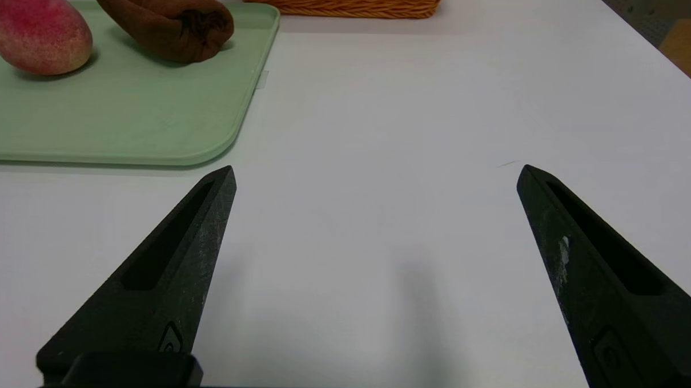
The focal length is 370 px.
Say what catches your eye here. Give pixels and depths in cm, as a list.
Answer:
- tray [147,129]: 28.6 cm

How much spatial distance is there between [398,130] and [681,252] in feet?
0.631

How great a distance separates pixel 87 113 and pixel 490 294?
0.330 m

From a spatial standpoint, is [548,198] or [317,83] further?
[317,83]

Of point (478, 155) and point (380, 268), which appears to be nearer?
point (380, 268)

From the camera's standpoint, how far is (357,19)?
434 millimetres

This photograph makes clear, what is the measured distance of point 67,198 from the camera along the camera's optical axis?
241mm

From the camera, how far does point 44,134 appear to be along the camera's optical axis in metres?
0.282

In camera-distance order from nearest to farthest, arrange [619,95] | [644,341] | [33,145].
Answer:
1. [644,341]
2. [33,145]
3. [619,95]

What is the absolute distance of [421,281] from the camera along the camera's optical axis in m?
0.203

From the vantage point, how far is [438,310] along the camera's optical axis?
0.191m

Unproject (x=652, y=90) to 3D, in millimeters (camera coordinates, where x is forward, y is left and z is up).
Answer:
(337, -281, 95)

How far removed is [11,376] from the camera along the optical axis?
0.553ft

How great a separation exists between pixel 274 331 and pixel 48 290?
127mm

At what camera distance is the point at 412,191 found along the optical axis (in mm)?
248

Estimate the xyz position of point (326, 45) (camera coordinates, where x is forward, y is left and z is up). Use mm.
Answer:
(386, 20, 155)

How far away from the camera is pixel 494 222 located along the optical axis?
0.231 metres

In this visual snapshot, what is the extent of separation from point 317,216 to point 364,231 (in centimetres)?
3.1
